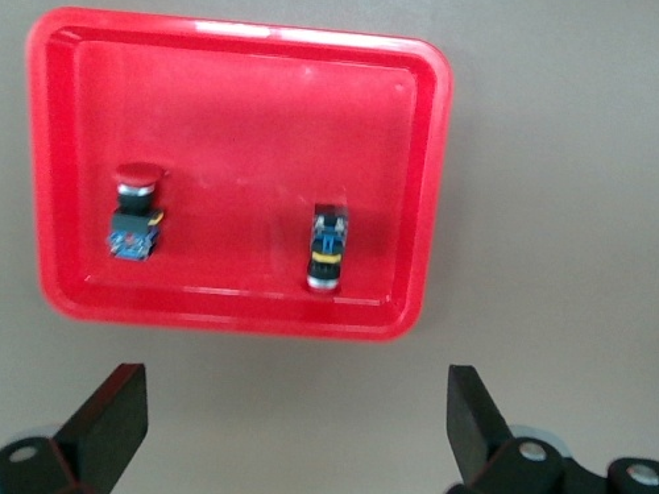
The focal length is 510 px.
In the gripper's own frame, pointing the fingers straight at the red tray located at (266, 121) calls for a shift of 4.5cm to the left and 9.1cm up.
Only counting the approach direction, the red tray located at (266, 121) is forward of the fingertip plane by 27.9cm.
